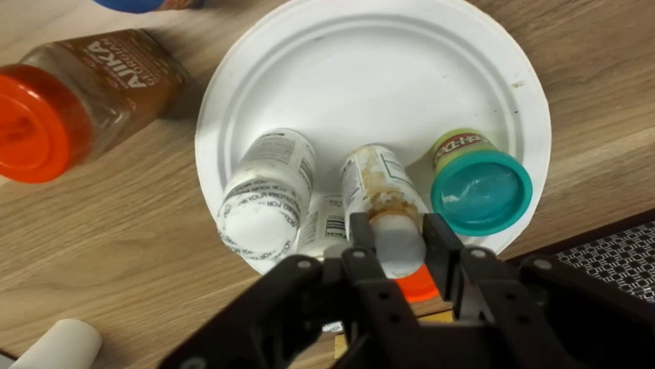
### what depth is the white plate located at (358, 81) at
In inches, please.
About 8.9 in

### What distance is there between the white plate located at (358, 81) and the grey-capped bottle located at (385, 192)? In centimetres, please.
About 8.0 cm

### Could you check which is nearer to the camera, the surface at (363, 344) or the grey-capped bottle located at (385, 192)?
The surface at (363, 344)

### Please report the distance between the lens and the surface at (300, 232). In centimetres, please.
About 24.1 cm

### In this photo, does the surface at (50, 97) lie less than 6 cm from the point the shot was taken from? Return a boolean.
False

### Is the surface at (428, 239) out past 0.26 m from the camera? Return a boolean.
False

